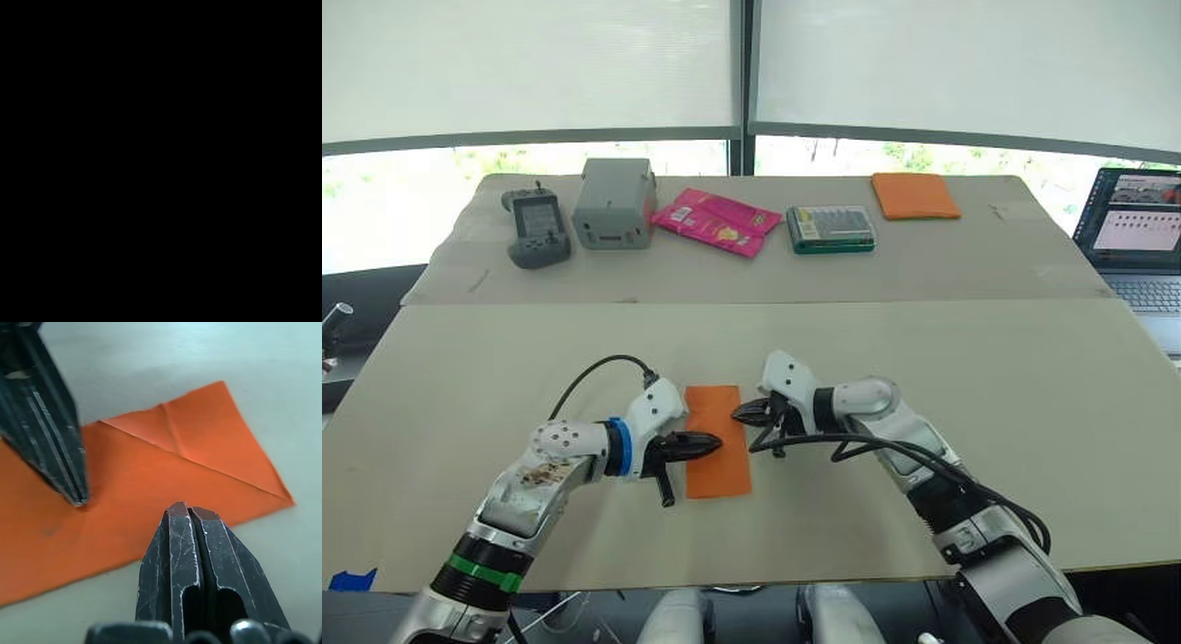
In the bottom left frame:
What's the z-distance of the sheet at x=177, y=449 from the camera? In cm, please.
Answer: 12.4 centimetres
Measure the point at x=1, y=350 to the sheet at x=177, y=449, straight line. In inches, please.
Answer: 3.3 inches
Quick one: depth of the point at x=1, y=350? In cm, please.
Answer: 10.5 centimetres
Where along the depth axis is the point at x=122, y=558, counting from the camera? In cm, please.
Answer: 10.1 centimetres
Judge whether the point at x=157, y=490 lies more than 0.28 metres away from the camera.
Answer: no
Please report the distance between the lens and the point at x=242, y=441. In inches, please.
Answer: 5.0 inches
